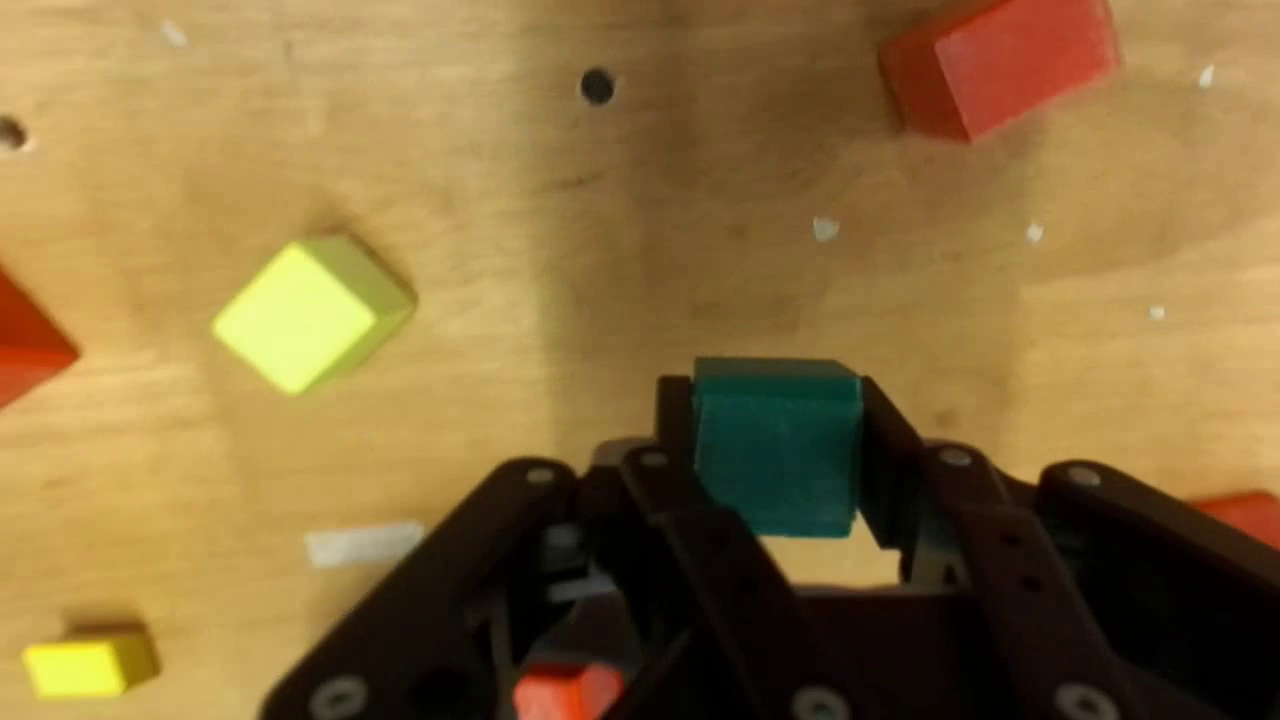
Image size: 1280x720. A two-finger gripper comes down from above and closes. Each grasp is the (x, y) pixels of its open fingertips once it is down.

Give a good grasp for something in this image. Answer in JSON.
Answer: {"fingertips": [[317, 156], [340, 425]]}

